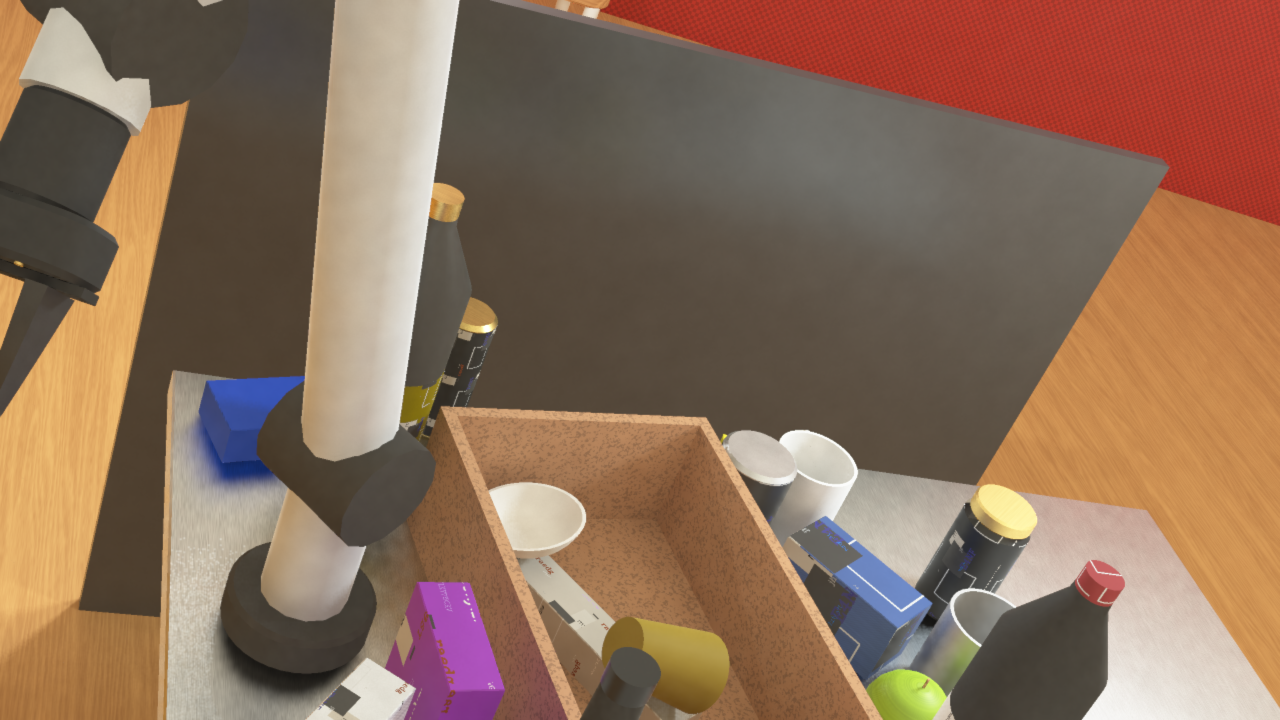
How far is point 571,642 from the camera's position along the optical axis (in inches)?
50.51

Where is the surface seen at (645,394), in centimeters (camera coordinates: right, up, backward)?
(0.7, -4.3, -195.3)

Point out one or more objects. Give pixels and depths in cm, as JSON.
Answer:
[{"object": "cup", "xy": [678, 660], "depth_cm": 119.4}, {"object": "box", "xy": [856, 595], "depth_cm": 140.2}]

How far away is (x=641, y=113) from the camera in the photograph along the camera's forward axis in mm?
1708

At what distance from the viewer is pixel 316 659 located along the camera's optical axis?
3.897 ft

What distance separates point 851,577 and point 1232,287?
122.79 inches

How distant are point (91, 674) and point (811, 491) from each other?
0.95m

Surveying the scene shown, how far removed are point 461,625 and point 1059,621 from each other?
42.0 cm

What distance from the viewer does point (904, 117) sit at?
70.20 inches

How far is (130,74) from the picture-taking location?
2.761 ft

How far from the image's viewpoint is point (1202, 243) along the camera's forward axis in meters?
4.37

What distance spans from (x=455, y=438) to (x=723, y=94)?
599 mm

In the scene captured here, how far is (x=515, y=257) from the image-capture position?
1788mm

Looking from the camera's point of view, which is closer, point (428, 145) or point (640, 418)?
point (428, 145)

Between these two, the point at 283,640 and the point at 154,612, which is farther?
the point at 154,612

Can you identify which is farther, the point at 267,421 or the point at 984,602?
the point at 984,602

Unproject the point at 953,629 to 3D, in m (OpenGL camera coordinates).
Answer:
(0.271, -0.233, -1.366)

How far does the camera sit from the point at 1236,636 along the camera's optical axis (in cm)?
284.1
